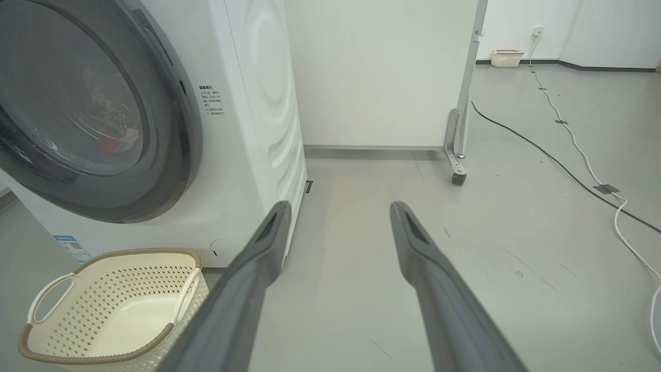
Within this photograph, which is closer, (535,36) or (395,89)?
(395,89)

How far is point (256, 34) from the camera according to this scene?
462 mm

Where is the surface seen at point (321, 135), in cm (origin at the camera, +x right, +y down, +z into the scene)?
(-3.2, -20.4, 105.3)

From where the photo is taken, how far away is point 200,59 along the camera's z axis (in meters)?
0.355

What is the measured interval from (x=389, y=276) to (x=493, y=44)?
2.954 m

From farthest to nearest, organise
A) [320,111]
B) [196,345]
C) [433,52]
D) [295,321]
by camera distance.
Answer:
[320,111] > [433,52] > [295,321] > [196,345]

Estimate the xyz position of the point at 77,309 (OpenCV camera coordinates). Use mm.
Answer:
(-513, 256, 489)

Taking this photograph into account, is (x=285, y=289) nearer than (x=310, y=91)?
Yes

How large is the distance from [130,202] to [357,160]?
2.706 ft

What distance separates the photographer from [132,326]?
536 millimetres

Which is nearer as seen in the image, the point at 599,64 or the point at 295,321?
the point at 295,321

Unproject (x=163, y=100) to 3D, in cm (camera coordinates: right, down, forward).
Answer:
(-23.7, -12.0, 35.7)

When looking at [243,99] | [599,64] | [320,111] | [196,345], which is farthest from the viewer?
[599,64]

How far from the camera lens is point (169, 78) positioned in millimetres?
343

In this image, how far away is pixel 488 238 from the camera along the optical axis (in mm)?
709

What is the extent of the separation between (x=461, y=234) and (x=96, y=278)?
35.80 inches

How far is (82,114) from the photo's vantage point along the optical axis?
47.0cm

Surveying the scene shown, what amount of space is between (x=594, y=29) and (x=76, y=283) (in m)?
3.663

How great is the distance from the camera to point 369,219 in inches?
31.52

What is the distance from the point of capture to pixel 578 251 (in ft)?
2.120

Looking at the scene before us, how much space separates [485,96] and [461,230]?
1.421 metres

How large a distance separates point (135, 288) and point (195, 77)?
51.8 centimetres

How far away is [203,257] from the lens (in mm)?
610
